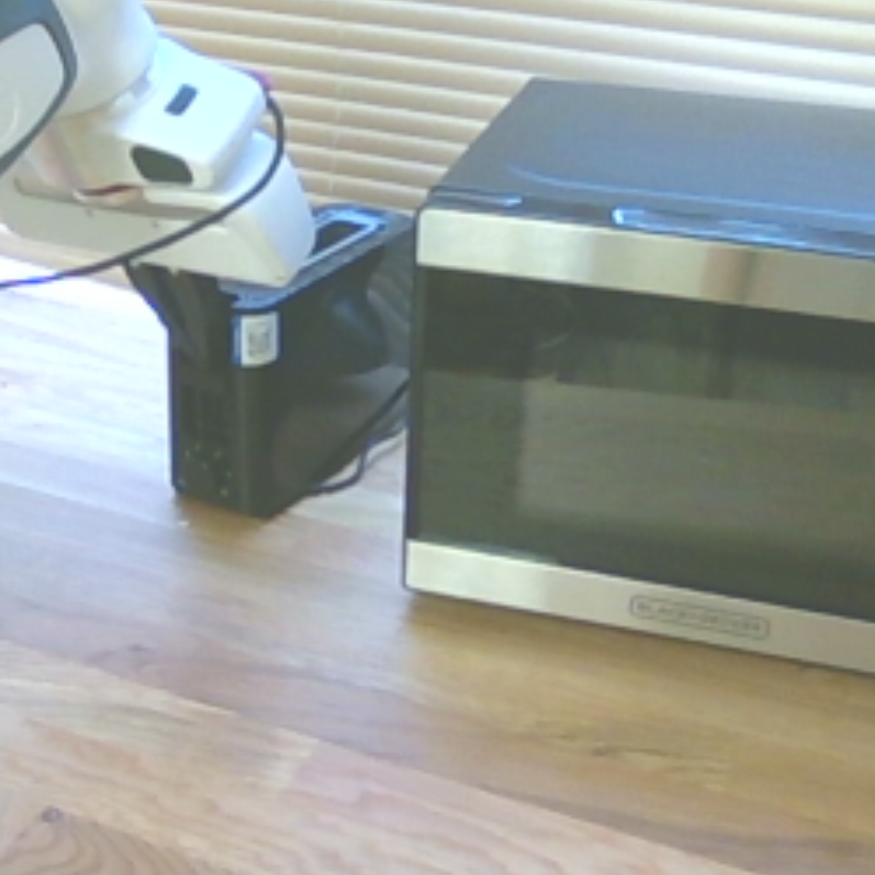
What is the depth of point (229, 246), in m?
0.730
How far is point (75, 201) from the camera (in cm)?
76.1
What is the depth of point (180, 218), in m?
0.730
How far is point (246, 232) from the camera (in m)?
0.713
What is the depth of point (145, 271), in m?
0.798
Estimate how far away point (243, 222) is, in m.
0.702
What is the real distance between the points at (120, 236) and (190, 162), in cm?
11.5
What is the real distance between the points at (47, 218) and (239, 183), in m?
0.154
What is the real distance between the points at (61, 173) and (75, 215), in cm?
7.3
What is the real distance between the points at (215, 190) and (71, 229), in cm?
14.0
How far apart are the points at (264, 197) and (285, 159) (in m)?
0.026
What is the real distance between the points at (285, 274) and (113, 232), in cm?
10.9
